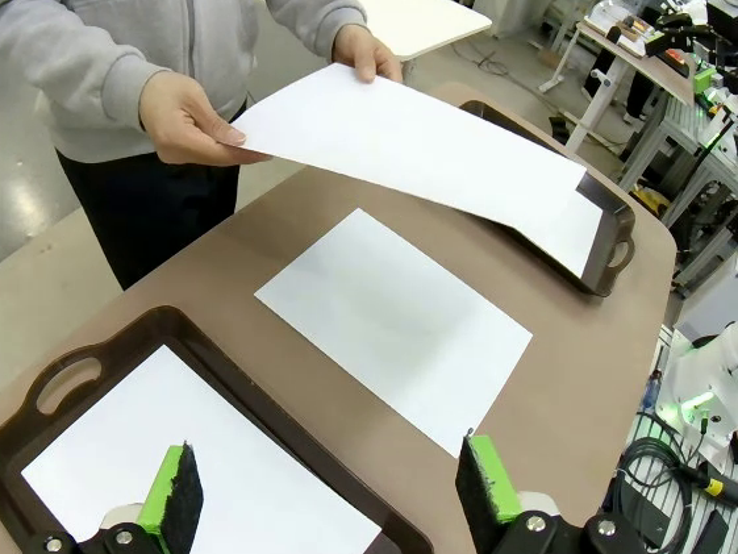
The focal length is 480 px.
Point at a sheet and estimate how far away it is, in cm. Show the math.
Position in the image: (397, 320)
Endpoints: (308, 250), (495, 397)
Apparent size = √((495 - 308)² + (397 - 250)²) = 238 px
Actual size ≈ 29.3 cm
Distance from the camera = focal length × actual size / apparent size = 480 × 29.3 / 238 = 59.1 cm
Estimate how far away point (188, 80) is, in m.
0.38
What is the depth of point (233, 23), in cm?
54.8
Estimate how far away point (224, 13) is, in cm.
52.1
